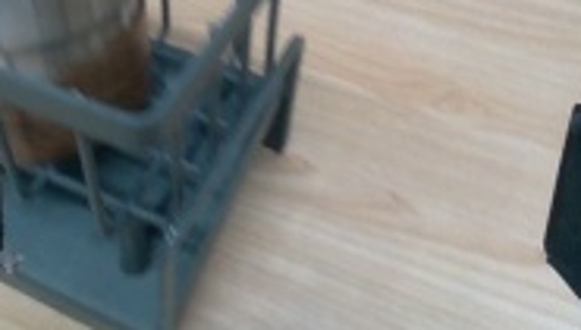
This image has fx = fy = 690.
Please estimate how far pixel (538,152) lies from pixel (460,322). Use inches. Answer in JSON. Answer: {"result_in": 3.3}
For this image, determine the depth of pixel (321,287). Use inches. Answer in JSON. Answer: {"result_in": 9.0}
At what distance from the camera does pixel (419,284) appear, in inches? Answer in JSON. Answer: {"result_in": 9.1}
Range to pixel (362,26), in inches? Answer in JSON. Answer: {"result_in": 12.4}
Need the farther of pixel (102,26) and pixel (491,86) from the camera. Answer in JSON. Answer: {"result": "pixel (491,86)"}
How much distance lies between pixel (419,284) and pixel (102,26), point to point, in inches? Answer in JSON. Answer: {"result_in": 5.2}
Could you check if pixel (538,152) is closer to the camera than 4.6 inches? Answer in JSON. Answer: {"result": false}
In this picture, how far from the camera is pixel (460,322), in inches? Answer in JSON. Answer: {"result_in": 8.8}
